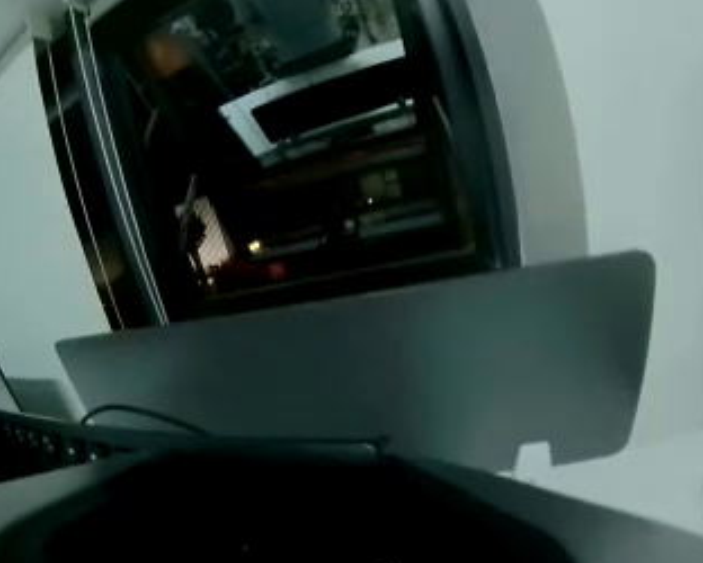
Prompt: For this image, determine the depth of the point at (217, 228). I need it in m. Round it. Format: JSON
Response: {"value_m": 0.91}

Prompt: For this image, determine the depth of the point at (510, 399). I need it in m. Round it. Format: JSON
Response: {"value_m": 0.33}

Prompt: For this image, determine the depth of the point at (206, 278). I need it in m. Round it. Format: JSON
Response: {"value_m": 0.82}

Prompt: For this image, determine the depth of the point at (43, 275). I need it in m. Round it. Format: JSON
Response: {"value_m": 0.65}

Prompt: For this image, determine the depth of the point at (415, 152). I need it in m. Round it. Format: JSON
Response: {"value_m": 1.10}

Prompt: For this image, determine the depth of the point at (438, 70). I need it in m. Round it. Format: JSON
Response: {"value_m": 0.57}

